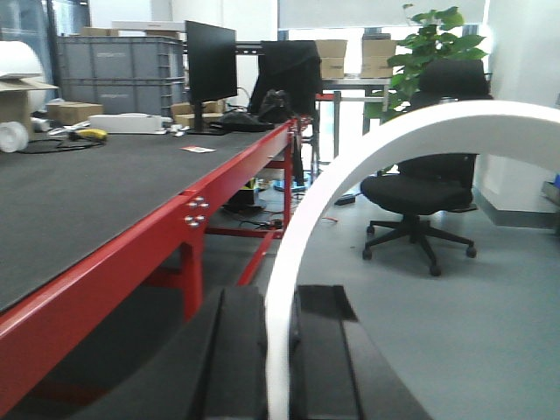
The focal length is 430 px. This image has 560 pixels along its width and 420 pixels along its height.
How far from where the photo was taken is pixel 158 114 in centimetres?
251.0

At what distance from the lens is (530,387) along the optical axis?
1.518 m

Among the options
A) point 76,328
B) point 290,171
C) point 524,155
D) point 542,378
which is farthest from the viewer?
point 290,171

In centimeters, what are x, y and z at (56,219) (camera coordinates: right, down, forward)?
(-43.5, 5.8, 88.0)

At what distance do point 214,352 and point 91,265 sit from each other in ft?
2.224

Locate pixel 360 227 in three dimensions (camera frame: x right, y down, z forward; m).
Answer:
(0.638, 0.265, 3.068)

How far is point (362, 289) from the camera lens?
2.227 meters

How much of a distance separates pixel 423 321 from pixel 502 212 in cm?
149.4

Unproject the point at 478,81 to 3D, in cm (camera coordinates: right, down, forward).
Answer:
(120.9, -63.6, 254.1)

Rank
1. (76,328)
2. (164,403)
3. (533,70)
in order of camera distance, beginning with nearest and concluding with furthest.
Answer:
(164,403)
(76,328)
(533,70)

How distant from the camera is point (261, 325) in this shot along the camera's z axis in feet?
0.311

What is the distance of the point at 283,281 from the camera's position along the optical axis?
102 mm

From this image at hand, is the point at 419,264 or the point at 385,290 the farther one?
the point at 419,264

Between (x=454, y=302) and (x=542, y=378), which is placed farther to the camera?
(x=454, y=302)

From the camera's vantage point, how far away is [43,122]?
1.903m

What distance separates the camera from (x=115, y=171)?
1.290m

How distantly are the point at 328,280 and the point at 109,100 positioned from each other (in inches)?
64.72

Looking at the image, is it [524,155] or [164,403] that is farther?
[524,155]

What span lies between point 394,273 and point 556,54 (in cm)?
173.1

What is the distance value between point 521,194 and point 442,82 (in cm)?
100.8

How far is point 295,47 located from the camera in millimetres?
2604

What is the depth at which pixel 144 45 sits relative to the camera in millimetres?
2411

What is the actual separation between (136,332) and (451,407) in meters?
1.230
